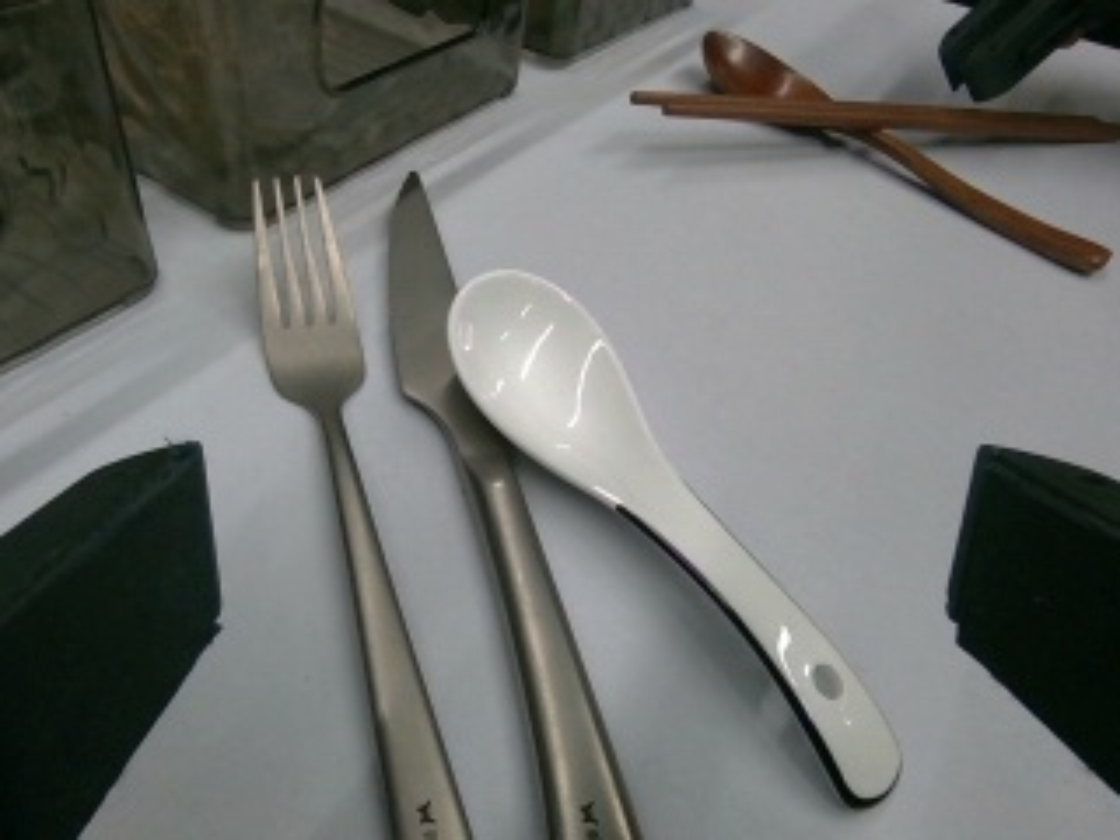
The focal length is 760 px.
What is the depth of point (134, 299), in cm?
19.9
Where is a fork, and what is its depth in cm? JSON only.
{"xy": [309, 334], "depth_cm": 19.4}
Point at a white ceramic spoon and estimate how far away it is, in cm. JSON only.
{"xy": [544, 376], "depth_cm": 17.8}
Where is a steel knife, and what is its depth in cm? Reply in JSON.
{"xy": [523, 568], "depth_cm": 15.3}
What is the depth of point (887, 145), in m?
0.302
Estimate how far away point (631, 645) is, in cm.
15.1
